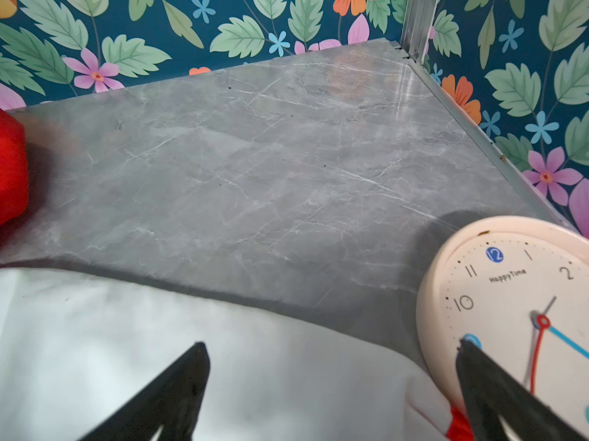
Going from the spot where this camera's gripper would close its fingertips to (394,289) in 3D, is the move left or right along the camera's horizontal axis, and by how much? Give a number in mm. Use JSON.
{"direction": "right", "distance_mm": 63}

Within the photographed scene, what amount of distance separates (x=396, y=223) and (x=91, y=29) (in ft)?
1.368

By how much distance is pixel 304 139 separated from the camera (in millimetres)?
273

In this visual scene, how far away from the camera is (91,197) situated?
262mm

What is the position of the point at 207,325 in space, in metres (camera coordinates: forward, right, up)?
(0.182, -0.060, -0.068)

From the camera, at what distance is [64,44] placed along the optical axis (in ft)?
1.097

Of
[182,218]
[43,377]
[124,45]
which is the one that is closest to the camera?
[43,377]

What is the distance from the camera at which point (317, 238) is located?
20.7cm

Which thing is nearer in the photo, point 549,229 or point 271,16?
point 549,229

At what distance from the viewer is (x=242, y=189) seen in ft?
0.805

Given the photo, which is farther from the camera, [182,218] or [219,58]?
[219,58]

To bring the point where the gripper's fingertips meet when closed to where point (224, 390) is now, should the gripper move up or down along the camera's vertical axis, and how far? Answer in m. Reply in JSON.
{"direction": "down", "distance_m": 0.050}

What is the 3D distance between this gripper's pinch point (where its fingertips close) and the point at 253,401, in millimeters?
88

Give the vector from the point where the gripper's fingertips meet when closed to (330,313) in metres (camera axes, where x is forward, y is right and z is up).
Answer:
(0.079, 0.015, -0.012)

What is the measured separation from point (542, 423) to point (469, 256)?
11.4 centimetres

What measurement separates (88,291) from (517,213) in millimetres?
348

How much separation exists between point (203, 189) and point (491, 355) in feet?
0.820

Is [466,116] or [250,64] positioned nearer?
[466,116]

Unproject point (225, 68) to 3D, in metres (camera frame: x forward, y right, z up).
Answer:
(0.380, -0.100, 0.212)

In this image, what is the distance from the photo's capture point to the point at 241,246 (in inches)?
8.36

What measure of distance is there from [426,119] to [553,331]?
0.742ft

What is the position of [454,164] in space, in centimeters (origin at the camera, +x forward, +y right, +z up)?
(23.4, 16.3, 5.3)

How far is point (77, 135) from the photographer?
12.76 inches

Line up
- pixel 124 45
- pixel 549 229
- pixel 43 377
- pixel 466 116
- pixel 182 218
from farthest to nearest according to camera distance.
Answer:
pixel 124 45, pixel 466 116, pixel 182 218, pixel 43 377, pixel 549 229

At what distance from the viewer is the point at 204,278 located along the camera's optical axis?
0.202 m

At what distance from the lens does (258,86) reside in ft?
1.122

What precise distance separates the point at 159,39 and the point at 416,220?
1.259 feet
